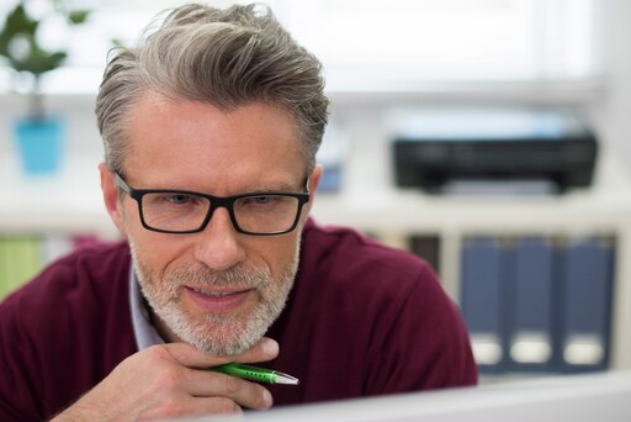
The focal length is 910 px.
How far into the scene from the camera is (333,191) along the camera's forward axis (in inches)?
93.0

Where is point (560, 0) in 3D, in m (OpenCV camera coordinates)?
(0.75, -0.65, 2.77)

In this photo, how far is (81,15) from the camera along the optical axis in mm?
2378

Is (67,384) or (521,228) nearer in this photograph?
(67,384)

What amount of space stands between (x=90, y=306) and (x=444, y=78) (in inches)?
66.6

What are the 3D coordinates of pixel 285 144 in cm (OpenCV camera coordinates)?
(-4, -9, 119)

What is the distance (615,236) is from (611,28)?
729 mm

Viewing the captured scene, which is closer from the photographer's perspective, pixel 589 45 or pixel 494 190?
pixel 494 190

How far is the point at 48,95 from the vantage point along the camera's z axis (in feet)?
9.24

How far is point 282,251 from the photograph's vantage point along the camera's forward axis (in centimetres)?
122

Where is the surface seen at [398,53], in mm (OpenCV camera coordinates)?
(262, -494, 2843)

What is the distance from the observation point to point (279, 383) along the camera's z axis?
132 centimetres

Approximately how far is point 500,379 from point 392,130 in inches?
28.8

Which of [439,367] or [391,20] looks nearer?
[439,367]

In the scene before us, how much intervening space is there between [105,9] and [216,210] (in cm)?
186

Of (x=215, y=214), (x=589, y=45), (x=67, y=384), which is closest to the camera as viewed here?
(x=215, y=214)

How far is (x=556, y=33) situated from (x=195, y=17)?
1.82 metres

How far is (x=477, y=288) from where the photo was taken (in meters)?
2.37

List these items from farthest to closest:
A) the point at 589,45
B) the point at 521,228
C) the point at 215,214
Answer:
the point at 589,45, the point at 521,228, the point at 215,214

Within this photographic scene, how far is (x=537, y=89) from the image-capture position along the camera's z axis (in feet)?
9.05

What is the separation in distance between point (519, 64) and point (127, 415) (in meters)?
2.01

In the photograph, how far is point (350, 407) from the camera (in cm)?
53

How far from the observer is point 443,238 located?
236 cm
